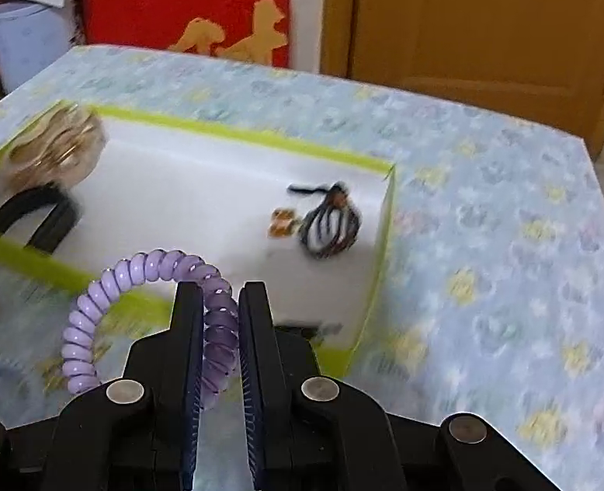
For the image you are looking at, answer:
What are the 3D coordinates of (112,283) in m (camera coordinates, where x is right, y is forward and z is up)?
(-0.053, 0.127, -0.012)

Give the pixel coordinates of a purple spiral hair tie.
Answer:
(133, 289)

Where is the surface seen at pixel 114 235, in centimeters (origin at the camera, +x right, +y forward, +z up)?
(-12.3, 29.8, 0.5)

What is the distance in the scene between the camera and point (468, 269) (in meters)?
0.304

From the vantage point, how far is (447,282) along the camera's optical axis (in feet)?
0.967

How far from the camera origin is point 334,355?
0.223 m

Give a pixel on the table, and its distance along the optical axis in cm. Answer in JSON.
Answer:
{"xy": [515, 216], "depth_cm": 34.1}

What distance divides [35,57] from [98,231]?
25.01 inches

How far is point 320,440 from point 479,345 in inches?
8.66

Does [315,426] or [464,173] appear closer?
[315,426]

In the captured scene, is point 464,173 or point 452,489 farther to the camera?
point 464,173

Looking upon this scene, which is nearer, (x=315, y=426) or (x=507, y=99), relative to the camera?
(x=315, y=426)

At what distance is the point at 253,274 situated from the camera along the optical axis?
286 millimetres

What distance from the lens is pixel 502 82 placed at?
109.0 cm

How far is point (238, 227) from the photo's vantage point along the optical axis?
0.312m

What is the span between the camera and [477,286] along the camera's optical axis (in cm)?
29.3

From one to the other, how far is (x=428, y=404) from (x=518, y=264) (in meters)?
0.128

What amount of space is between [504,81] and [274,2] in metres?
0.640

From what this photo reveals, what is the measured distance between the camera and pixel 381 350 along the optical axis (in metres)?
0.258
